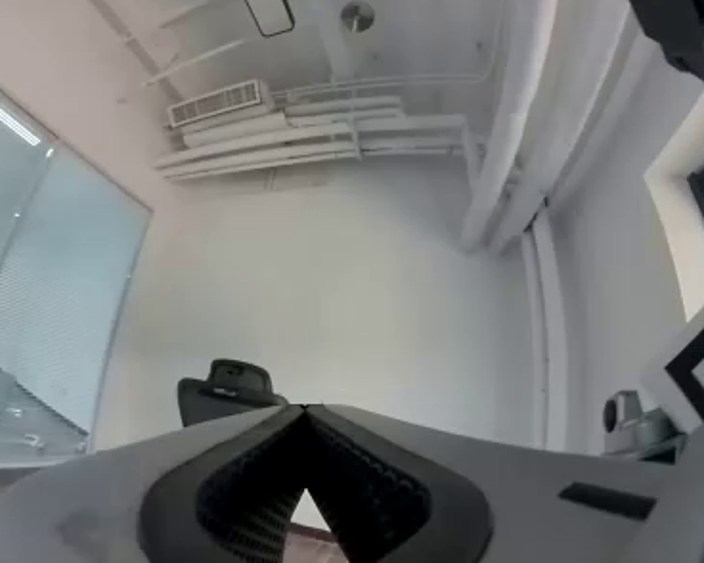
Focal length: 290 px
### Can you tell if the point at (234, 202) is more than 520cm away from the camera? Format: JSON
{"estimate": false}

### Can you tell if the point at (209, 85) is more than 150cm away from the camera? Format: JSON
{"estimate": true}

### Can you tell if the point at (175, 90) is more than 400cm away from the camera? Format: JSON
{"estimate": false}

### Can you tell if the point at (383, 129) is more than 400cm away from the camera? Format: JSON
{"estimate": false}

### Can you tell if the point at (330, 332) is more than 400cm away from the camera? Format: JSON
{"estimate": false}

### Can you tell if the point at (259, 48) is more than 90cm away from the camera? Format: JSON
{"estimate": true}

